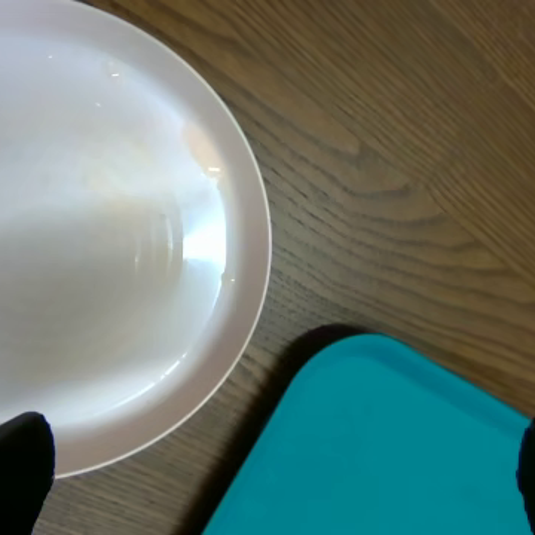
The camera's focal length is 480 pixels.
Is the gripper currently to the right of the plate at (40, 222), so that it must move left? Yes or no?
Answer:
yes
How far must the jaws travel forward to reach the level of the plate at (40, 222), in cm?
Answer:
12 centimeters
